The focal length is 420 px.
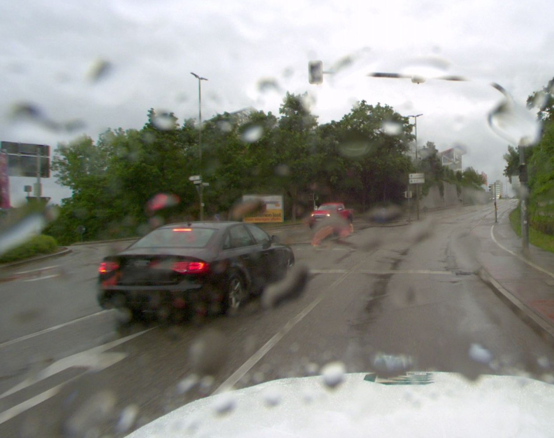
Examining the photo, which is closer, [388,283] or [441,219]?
[388,283]

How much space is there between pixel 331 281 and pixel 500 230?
61.6ft

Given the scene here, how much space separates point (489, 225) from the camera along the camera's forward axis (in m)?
29.0

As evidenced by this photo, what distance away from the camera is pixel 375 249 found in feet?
55.5

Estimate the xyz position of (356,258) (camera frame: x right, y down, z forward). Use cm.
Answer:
(259, 128, 1343)

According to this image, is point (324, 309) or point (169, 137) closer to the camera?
point (324, 309)

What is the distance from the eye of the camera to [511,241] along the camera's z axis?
55.3ft

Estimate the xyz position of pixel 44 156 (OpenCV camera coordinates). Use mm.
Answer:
(-9687, -2736, 22116)

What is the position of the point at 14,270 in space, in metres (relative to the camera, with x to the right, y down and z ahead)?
(-7.09, 1.44, 14.57)

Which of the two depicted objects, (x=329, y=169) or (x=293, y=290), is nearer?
(x=293, y=290)

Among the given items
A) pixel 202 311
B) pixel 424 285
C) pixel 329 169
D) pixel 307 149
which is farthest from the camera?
pixel 329 169

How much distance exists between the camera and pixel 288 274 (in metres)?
9.52

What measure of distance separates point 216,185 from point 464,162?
22934 millimetres

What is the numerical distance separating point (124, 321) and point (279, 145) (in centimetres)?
3656

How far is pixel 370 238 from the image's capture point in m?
22.7

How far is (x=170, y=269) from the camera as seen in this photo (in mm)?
6004

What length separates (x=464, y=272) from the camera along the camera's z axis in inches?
384

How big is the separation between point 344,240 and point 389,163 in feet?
96.3

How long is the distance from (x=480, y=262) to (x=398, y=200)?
179ft

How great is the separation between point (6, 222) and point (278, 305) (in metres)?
15.8

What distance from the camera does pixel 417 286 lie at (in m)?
8.24

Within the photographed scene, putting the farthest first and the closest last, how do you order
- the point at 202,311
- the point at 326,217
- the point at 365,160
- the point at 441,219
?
1. the point at 365,160
2. the point at 441,219
3. the point at 326,217
4. the point at 202,311

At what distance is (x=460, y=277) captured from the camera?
9.07 metres
